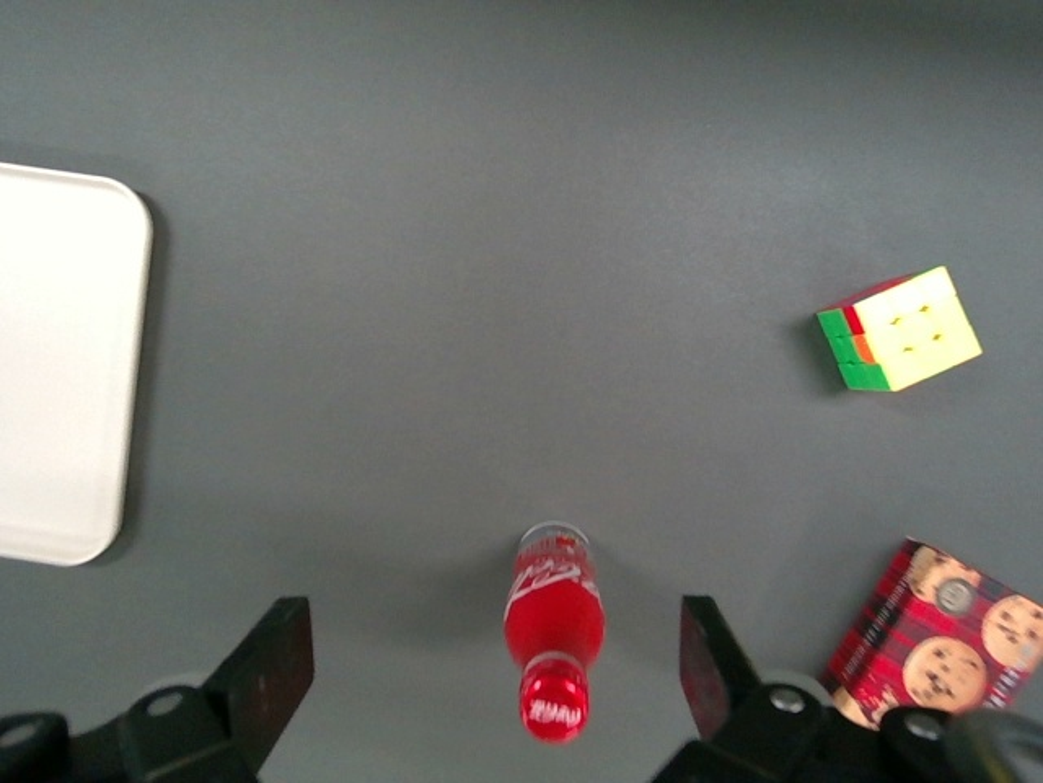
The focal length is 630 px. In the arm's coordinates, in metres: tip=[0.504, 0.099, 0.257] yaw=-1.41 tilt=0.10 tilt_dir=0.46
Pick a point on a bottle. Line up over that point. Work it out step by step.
Bottle: pixel (554, 627)
Spot straight below the gripper: (530, 458)
Error right in the picture ≈ 0.015 m
Error up in the picture ≈ -0.060 m
Picture right, in the arm's axes = (cos(yaw), sin(yaw)) = (cos(-1.41), sin(-1.41)) = (0.160, -0.987)
Picture up, in the arm's axes = (-sin(yaw), cos(yaw)) = (0.987, 0.160)
Move = error right × picture right + error up × picture up = 0.015 × (0.160, -0.987) + (-0.060) × (0.987, 0.160) = (-0.057, -0.024) m
Target = tip + move = (0.504, 0.099) + (-0.057, -0.024) = (0.447, 0.075) m
Distance to move = √((-0.057)² + (-0.024)²) = 0.062 m
Lined up before the move (within 0.02 m)? 0.062 ≥ 0.02, so no
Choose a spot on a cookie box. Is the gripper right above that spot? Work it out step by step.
Cookie box: pixel (932, 637)
Spot straight below the gripper: (530, 458)
Error right in the picture ≈ 0.248 m
Error up in the picture ≈ -0.111 m
Picture right, in the arm's axes = (cos(yaw), sin(yaw)) = (cos(-1.41), sin(-1.41)) = (0.160, -0.987)
Picture up, in the arm's axes = (-sin(yaw), cos(yaw)) = (0.987, 0.160)
Move = error right × picture right + error up × picture up = 0.248 × (0.160, -0.987) + (-0.111) × (0.987, 0.160) = (-0.070, -0.263) m
Target = tip + move = (0.504, 0.099) + (-0.070, -0.263) = (0.434, -0.164) m
Distance to move = √((-0.070)² + (-0.263)²) = 0.272 m
Lined up (within 0.02 m)? 0.272 ≥ 0.02, so no
